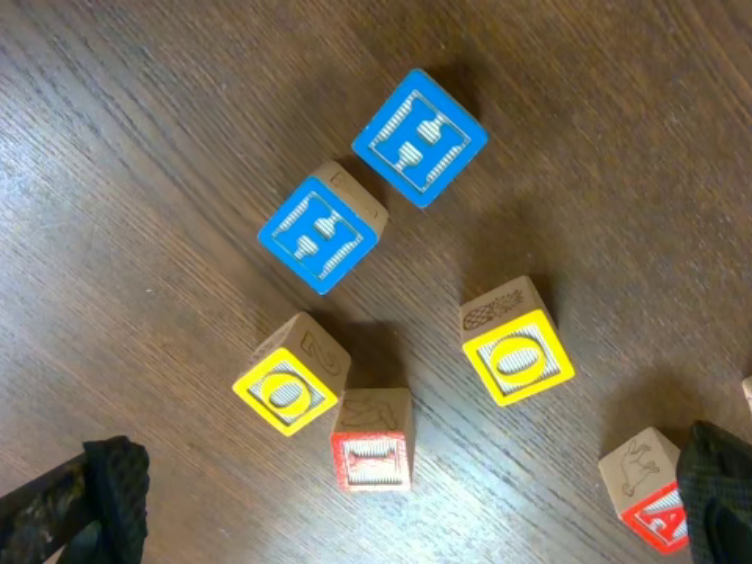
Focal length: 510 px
Input: For the yellow-framed block at (533, 318) to come late in a sideways sweep across the picture, which side should the sweep start on, right or left?
Options: right | left
Output: left
Input: Coming at the blue block at (318, 237) from the side opposite the yellow-framed block at (533, 318): is that the left or right in the camera image?
Options: right | left
Output: left
